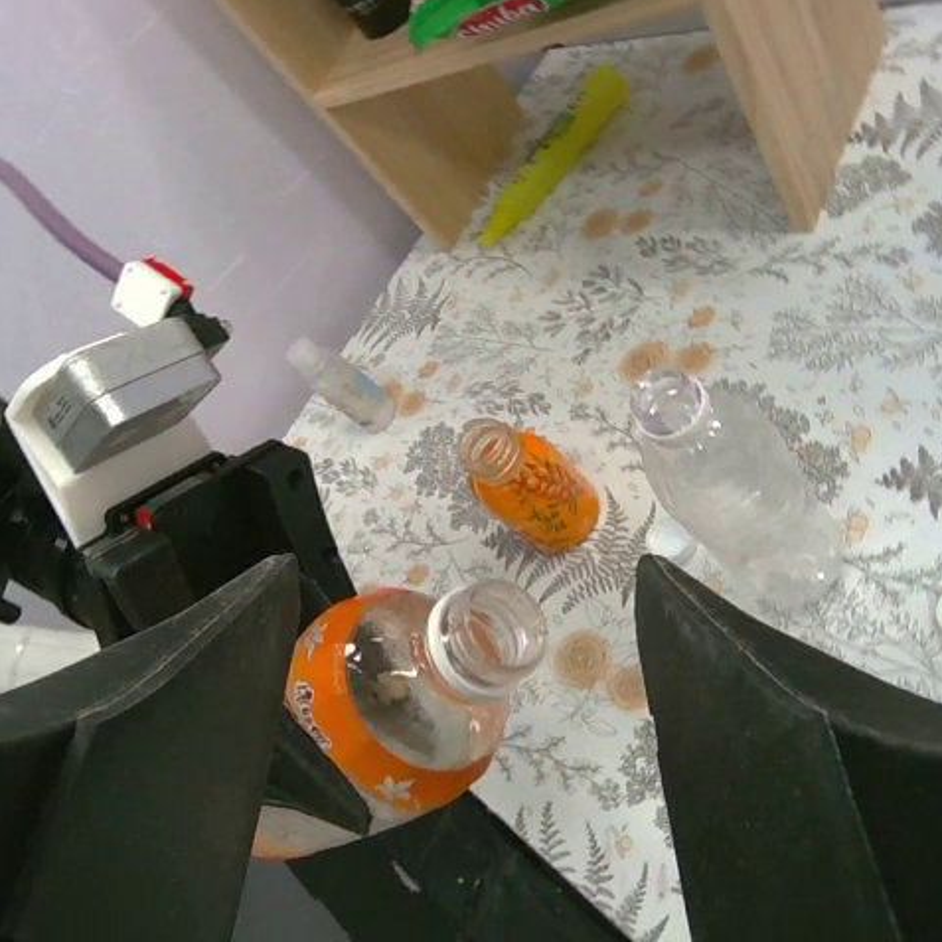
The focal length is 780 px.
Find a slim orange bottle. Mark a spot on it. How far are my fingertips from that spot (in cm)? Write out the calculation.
Where the fingertips would meet: pixel (465, 576), depth ~ 14.9 cm
Slim orange bottle: pixel (522, 478), depth ~ 50.7 cm
Forward = object depth - fingertip depth = 50.7 - 14.9 = 35.8 cm
Right of the fingertips ~ 3.4 cm
Down from the fingertips ~ -1.8 cm
Total distance = sqrt(forward**2 + right**2 + down**2) = sqrt(35.8**2 + 3.4**2 + (-1.8)**2) = 36.0 cm
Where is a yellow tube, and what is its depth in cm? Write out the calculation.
Pixel: (605, 87)
Edges: (488, 246), (617, 73)
Apparent span = sqrt((617 - 488)**2 + (246 - 73)**2) = 216 px
Physical span ~ 21.2 cm
Distance from the camera = focal length * physical span / apparent span = 780 * 21.2 / 216 = 76.6 cm
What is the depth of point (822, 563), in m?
0.416
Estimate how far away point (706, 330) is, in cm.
58.8
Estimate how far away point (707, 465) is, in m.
0.333
